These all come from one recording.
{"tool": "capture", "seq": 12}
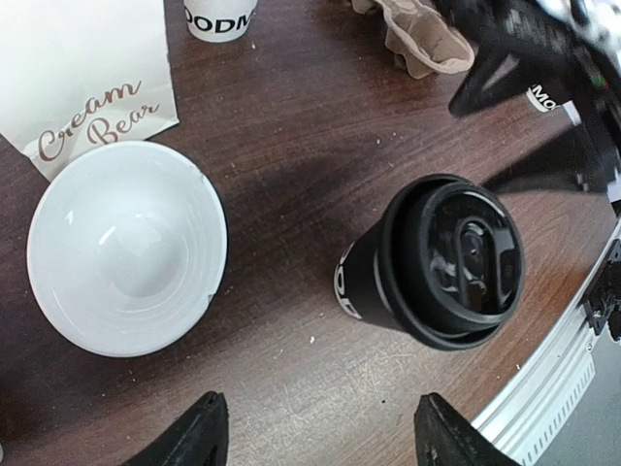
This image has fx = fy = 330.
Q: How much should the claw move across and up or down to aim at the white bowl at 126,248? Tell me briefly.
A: 130 mm to the left and 5 mm up.
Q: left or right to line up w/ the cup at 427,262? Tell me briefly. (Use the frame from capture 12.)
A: Right for the cup at 427,262.
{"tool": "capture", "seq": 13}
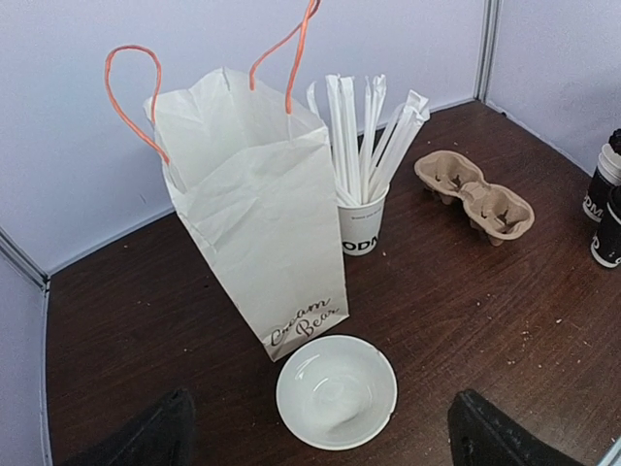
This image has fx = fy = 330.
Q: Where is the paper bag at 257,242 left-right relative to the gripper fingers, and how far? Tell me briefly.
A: For the paper bag at 257,242: 49 mm to the left.
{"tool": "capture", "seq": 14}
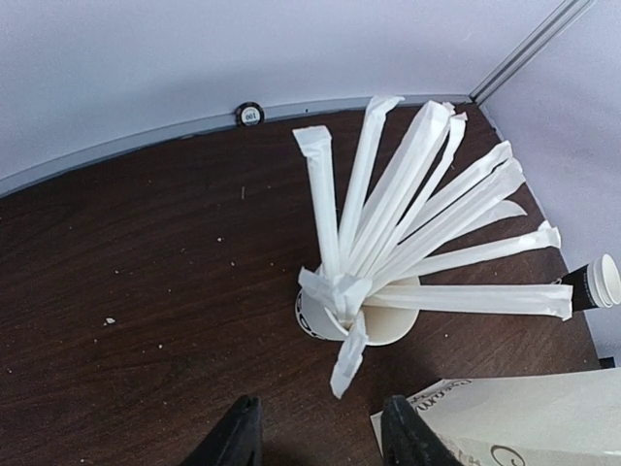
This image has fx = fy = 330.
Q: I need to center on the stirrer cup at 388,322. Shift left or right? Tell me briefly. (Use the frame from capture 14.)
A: That's right.
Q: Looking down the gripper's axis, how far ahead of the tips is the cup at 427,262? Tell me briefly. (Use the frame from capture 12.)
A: 56 mm along the approach axis.
